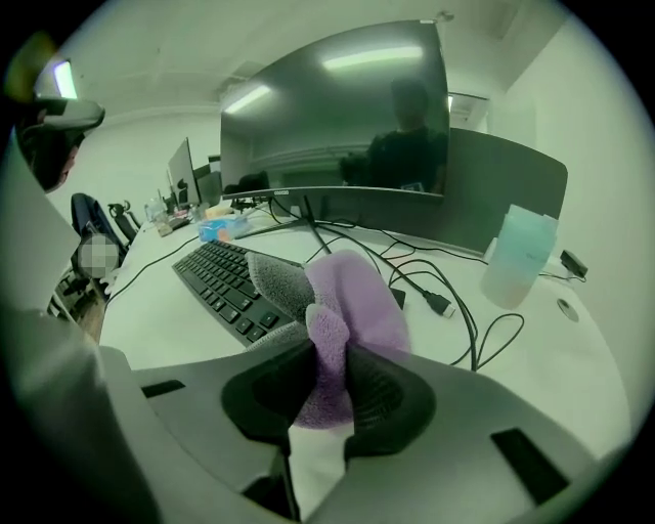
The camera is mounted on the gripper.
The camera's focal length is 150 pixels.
Operator: How far from the camera would you say the keyboard located at x=236, y=287 is?
Robot: 19.3 cm
Operator: How far away from the viewer does the spot at x=338, y=244 sit?
Robot: 35.3 cm
Operator: how far is it the keyboard located at x=236, y=287 to the spot at x=338, y=244
Robot: 23.0 cm
Operator: Tell me the distance between the camera and the spot at x=241, y=141.
Robot: 32.9 cm
Operator: How far does the spot at x=358, y=200 lie from the point of view of this shot?
Robot: 38.2 cm
Operator: Tell me whether the spot at x=268, y=186 is closer to the camera than the spot at x=391, y=265. (Y/N)
Robot: N
Operator: Estimate how far the spot at x=241, y=141 lies from the spot at x=391, y=265 in the physical scene.
Robot: 50.2 cm
